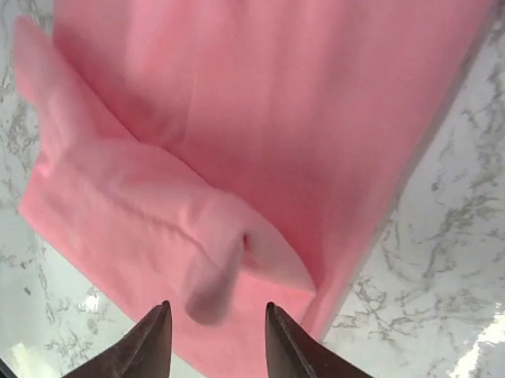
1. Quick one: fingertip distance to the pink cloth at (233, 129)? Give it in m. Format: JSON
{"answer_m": 0.09}
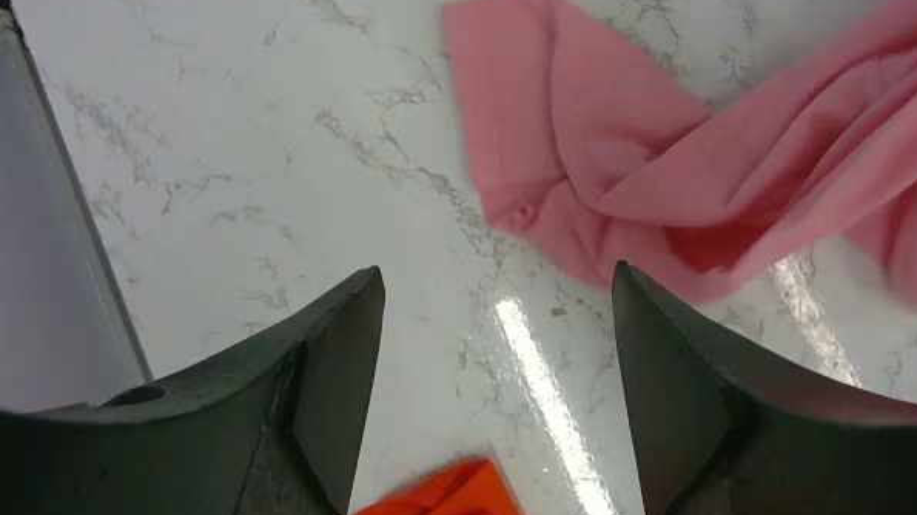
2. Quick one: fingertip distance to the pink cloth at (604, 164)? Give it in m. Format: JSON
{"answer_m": 0.26}
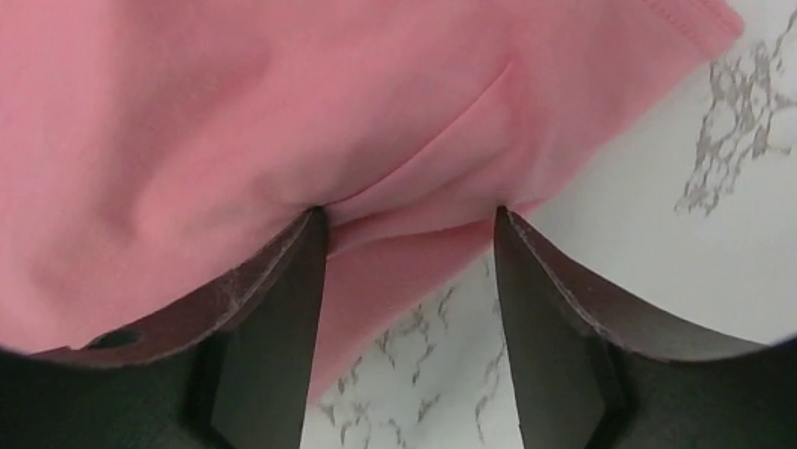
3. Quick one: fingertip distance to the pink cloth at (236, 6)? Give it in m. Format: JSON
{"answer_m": 0.07}
